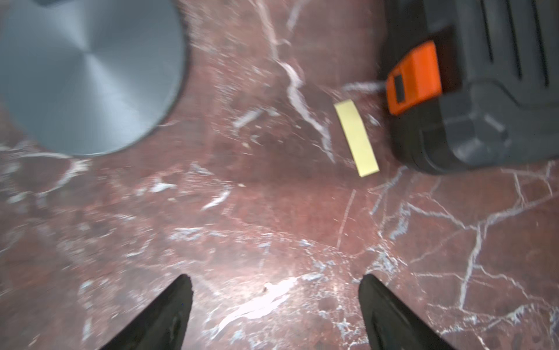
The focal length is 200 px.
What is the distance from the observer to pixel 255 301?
0.203 m

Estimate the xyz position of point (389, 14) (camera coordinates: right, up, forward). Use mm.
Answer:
(105, 133, 178)

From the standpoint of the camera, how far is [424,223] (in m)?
0.204

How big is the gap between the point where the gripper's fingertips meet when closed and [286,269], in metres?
0.118

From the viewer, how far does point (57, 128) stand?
20.1cm

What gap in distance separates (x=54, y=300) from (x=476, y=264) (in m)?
0.439

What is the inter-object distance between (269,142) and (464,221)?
0.712 ft

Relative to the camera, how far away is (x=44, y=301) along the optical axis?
205mm

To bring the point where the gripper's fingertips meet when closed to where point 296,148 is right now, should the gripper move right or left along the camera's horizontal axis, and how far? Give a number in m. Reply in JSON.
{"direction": "right", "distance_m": 0.023}

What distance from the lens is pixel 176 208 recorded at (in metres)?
0.207

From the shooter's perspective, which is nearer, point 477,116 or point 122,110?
point 477,116

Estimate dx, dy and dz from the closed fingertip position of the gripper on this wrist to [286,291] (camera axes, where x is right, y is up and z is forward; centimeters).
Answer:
(1.2, -6.4, 10.7)

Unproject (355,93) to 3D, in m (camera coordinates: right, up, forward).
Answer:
(0.086, 0.078, 0.210)

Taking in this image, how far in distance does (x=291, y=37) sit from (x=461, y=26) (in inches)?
5.60

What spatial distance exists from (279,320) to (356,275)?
0.296ft

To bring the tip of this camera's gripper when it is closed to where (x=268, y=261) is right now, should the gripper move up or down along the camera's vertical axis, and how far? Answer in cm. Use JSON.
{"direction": "down", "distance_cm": 3.6}

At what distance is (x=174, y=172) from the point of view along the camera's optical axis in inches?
8.23

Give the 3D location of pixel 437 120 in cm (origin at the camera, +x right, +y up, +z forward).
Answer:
(11.8, 3.5, 14.2)

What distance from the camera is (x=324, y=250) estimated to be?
20.4 cm

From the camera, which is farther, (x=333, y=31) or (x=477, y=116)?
(x=333, y=31)

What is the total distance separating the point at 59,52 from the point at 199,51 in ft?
0.460

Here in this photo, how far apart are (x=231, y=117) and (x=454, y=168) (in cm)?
19.9

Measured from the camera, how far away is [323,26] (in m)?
0.213

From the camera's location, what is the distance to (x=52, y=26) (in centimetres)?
20.2
